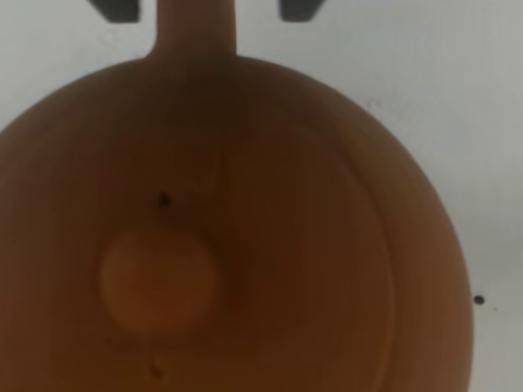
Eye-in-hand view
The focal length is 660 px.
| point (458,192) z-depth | 18cm |
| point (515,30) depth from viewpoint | 20cm |
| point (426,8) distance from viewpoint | 20cm |
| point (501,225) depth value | 18cm |
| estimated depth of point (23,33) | 18cm |
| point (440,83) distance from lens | 19cm |
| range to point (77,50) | 18cm |
